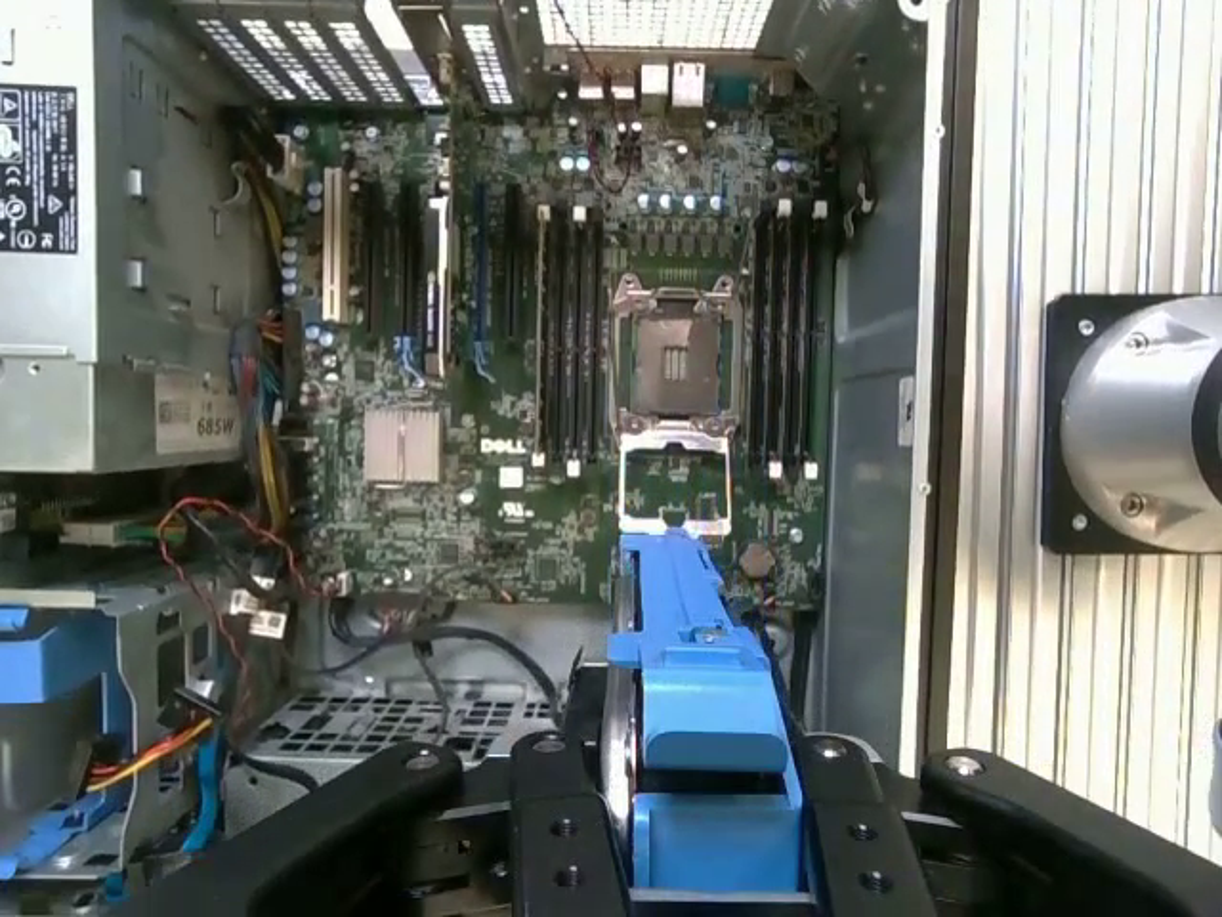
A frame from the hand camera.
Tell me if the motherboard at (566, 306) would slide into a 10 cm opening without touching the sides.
No.
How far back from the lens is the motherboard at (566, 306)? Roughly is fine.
Depth: 44 cm.
